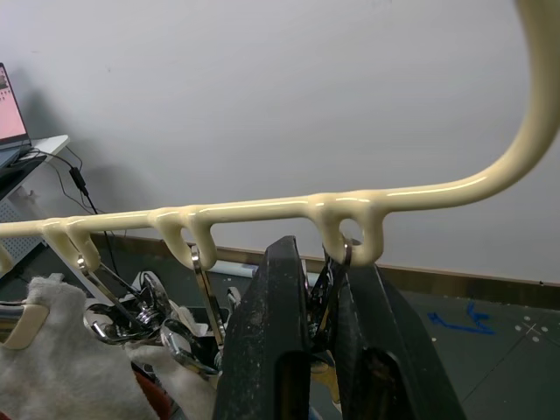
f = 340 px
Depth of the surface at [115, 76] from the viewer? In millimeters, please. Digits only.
923
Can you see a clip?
Yes.
